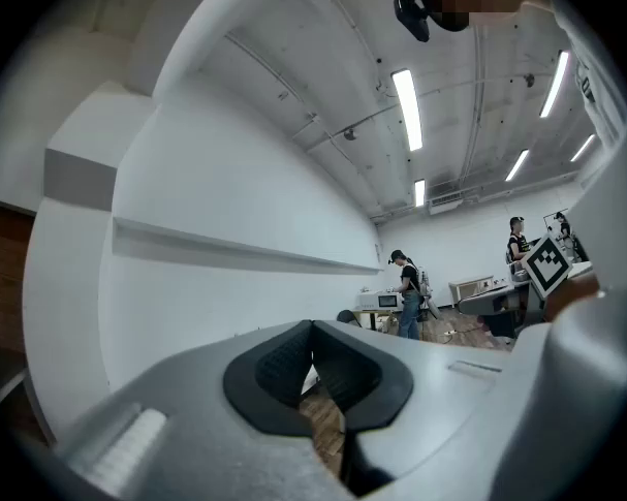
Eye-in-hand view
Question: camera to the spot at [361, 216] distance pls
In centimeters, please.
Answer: approximately 380.4cm

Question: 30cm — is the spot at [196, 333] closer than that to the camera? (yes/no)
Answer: no

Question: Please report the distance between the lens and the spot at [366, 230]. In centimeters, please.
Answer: approximately 387.5cm

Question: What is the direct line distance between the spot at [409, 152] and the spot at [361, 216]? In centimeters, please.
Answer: approximately 183.8cm

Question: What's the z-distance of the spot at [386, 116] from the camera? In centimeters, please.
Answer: approximately 179.1cm

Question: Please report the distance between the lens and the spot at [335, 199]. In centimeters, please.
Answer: approximately 261.7cm

